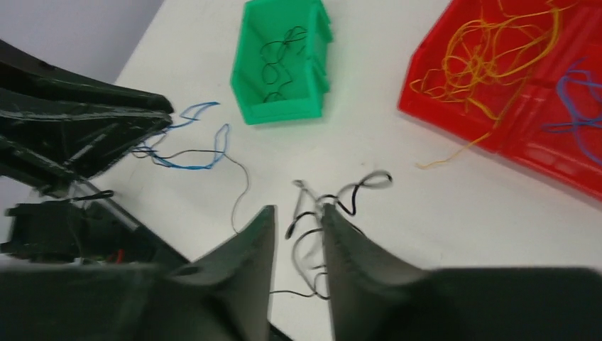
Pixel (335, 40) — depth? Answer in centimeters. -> 47.6 cm
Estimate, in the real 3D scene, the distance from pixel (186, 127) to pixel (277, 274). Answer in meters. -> 0.313 m
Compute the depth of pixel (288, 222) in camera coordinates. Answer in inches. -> 16.4 in
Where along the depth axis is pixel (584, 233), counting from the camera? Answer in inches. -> 11.5 in
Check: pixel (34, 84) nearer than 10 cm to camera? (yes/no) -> no
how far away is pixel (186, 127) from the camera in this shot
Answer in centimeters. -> 54.7 cm
